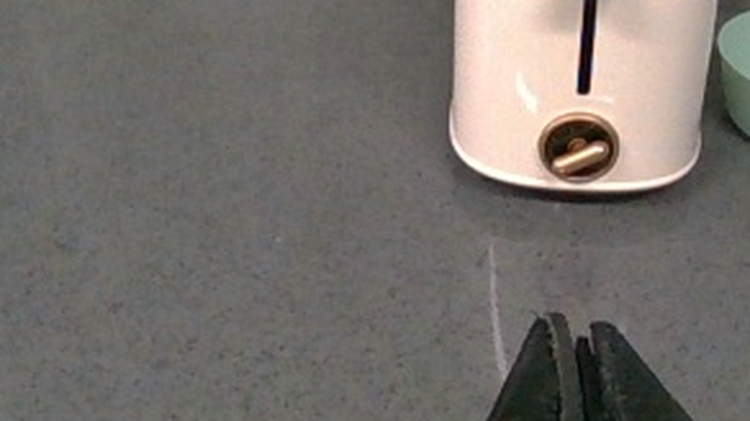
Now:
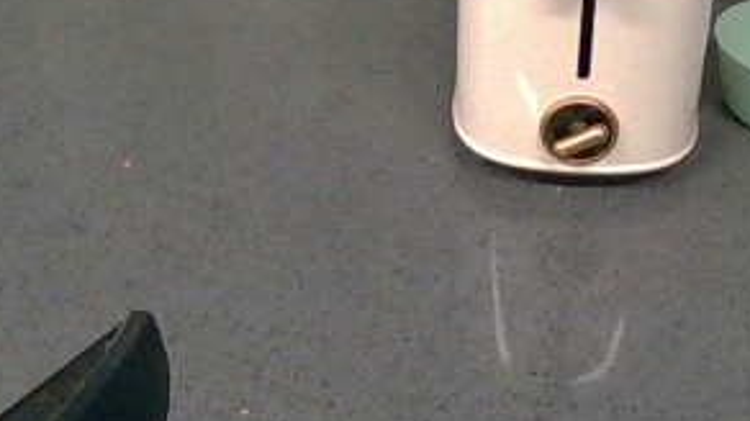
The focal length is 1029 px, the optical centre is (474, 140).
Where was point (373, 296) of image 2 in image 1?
[367, 319]
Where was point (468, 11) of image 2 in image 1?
[465, 26]
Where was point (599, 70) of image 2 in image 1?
[600, 86]
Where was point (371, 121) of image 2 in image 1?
[365, 134]
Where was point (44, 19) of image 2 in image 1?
[33, 25]
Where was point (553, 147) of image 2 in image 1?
[552, 164]
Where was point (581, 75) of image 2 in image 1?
[581, 91]
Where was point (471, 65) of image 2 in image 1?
[468, 79]
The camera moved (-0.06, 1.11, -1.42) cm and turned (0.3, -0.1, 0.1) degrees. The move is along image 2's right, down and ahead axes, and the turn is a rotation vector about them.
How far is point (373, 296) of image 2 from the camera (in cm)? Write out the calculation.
Match in image 1: (367, 319)
Lens distortion: small
With the camera's turn undone = (367, 319) rotated by (-0.3, 0.1, -0.1) degrees = (369, 325)
Parallax in y = 325 - 296 = 29 px
Pixels from centre = 325 - 140 = 185 px
Depth = (focal length × move down - pixels from centre × move ahead) / parallax = (1029 × 1.11 - 185 × (-1.42)) / 29 = (1142.19 - (-262.7)) / 29 = 1404.89 / 29 = 48.4 cm
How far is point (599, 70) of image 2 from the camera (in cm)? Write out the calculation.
Match in image 1: (600, 86)
Lens distortion: small
With the camera's turn undone = (600, 86) rotated by (-0.3, 0.1, -0.1) degrees = (602, 91)
Parallax in y = 91 - 70 = 21 px
Pixels from centre = 91 - 140 = -49 px
Depth = (focal length × move down - pixels from centre × move ahead) / parallax = (1029 × 1.11 - (-49) × (-1.42)) / 21 = (1142.19 - 69.58) / 21 = 1072.61 / 21 = 51.1 cm
